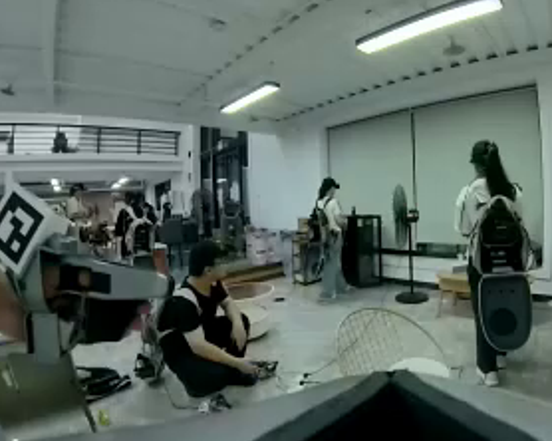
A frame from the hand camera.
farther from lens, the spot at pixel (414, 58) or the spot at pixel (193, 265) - The spot at pixel (414, 58)
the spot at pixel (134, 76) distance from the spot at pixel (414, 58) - 11 feet
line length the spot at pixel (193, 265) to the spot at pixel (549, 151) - 11 feet
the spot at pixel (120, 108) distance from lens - 15 feet
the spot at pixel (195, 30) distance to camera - 9 feet
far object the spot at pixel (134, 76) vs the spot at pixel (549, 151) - The spot at pixel (134, 76)
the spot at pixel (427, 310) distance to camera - 9 feet
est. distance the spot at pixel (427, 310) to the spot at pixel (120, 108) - 17 feet
